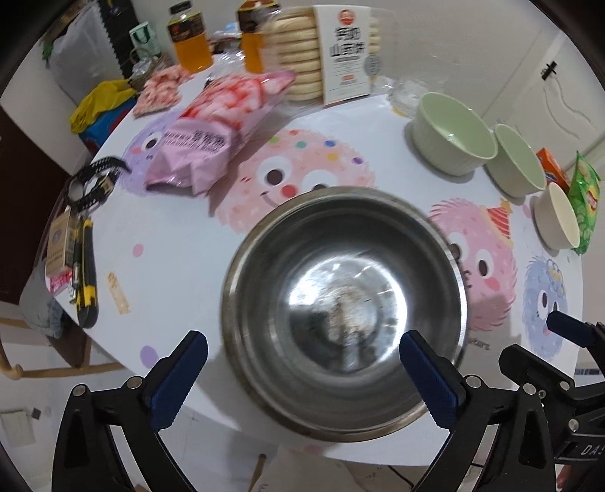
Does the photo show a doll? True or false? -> false
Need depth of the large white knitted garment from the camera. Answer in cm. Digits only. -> not in the image
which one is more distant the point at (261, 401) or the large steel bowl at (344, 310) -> large steel bowl at (344, 310)
